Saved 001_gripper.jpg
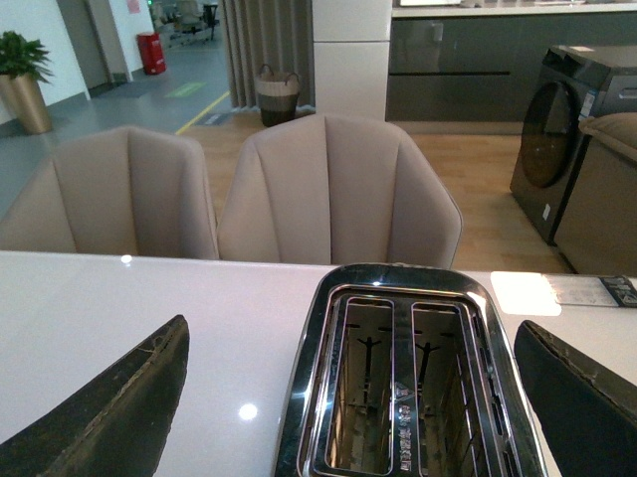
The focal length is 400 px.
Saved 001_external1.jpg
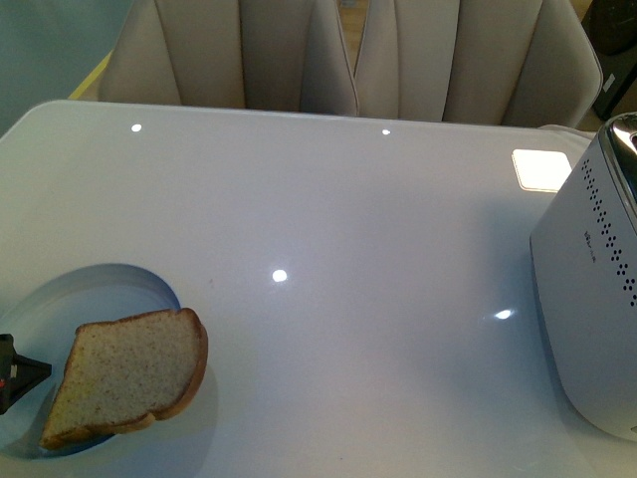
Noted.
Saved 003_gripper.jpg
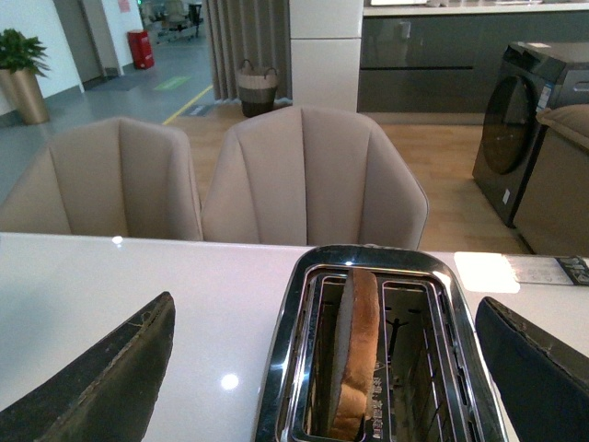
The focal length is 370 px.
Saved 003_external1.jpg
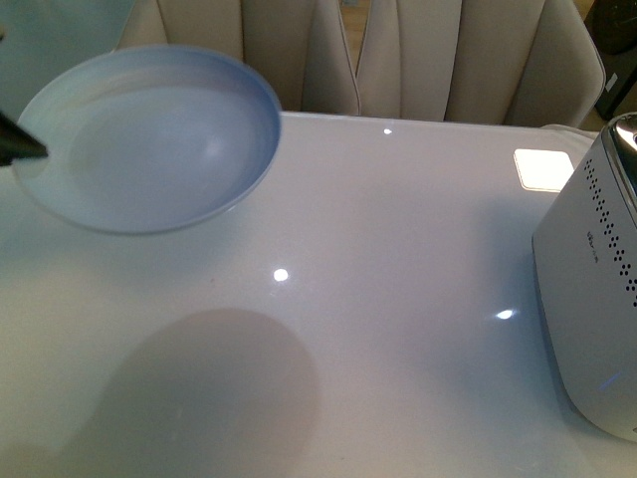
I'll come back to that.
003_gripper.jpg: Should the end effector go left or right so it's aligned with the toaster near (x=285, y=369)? Easy: left.
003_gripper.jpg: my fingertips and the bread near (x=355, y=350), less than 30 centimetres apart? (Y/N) Y
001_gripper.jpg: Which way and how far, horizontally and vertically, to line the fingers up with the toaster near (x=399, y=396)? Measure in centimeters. I'd say 4.4 centimetres right and 14.4 centimetres down.
